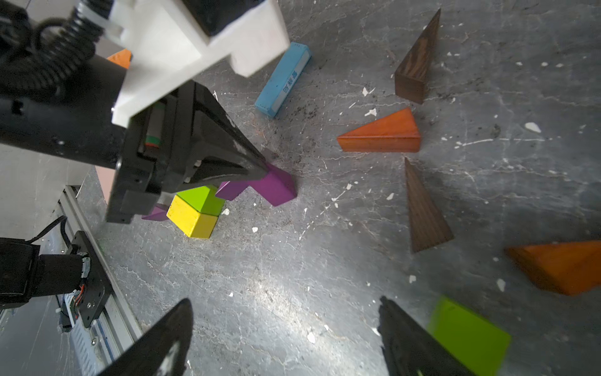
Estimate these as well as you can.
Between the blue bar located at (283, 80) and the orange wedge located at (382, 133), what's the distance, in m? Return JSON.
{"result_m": 0.144}
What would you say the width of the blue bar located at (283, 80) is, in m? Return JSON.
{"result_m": 0.032}
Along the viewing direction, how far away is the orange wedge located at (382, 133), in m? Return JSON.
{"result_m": 0.167}
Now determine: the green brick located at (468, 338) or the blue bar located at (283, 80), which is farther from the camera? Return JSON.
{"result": "blue bar"}
